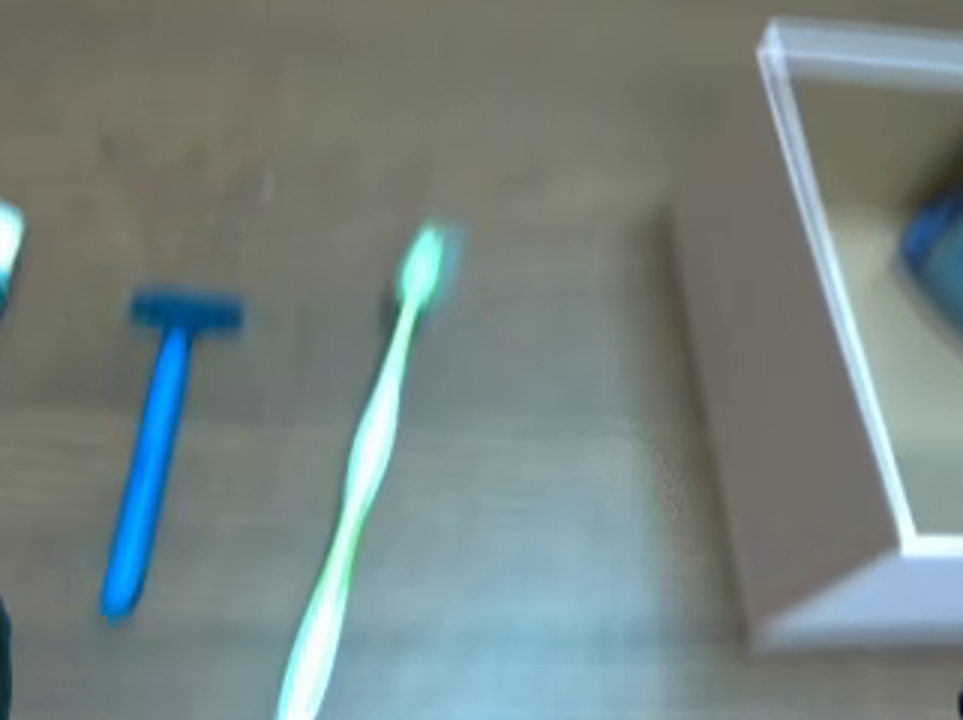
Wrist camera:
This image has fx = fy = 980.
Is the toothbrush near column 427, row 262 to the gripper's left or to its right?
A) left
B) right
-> A
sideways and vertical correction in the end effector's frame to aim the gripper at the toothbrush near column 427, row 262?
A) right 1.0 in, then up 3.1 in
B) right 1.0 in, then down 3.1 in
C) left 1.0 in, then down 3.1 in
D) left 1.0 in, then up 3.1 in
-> C
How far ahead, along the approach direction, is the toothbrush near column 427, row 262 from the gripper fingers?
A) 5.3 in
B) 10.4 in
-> B
